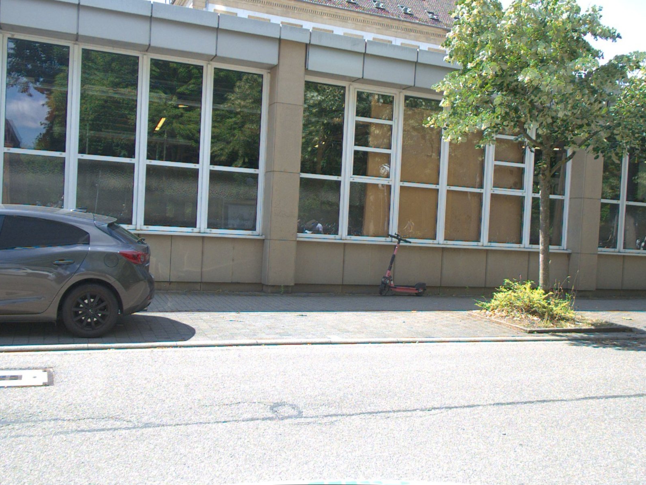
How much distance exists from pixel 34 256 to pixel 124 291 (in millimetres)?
1082

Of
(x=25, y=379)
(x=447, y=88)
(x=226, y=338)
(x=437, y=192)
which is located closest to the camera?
(x=25, y=379)

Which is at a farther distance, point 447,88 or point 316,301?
point 316,301

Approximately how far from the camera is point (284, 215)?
40.9 feet

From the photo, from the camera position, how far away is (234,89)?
16.5 metres

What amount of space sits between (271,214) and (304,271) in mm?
1362

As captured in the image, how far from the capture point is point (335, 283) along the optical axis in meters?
13.3

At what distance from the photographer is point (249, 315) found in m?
10.1

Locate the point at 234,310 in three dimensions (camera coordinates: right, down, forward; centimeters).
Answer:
(-142, 105, 1050)

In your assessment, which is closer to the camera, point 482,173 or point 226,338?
point 226,338

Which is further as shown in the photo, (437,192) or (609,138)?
(437,192)

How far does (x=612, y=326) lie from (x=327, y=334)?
520cm

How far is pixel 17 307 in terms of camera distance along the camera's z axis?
7.41 metres

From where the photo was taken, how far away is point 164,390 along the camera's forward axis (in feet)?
19.2

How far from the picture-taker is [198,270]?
12.2 metres

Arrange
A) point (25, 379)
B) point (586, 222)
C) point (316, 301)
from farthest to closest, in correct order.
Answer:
point (586, 222)
point (316, 301)
point (25, 379)

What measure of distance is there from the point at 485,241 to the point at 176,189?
277 inches

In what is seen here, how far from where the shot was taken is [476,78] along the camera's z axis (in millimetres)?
9964

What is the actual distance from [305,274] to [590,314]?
18.4 feet

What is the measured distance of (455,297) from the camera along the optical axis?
14.1 m

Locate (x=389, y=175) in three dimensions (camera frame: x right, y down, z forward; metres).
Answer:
(1.43, -1.37, 13.96)

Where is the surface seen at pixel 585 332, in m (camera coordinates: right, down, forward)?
(4.25, 1.38, 10.54)

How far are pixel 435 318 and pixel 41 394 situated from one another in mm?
6896
